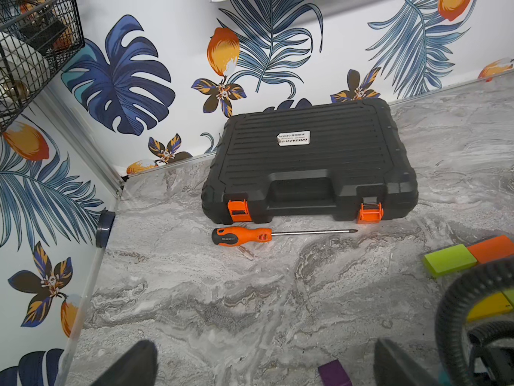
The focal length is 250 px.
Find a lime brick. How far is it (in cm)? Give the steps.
Location: (451, 259)
Edge pixels: (426, 267), (471, 253)
Apparent size = √((471 − 426)² + (267 − 253)²) = 47 px
Real size ≈ 6.5 cm
Depth = focal length × real size / apparent size = 250 × 6.5 / 47 = 34.6 cm
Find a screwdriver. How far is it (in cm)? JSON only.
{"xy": [232, 236], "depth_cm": 44.8}
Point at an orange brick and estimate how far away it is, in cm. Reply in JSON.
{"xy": [493, 248], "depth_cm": 35.9}
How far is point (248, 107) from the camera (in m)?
0.647
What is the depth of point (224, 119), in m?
0.658
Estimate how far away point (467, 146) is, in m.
0.510
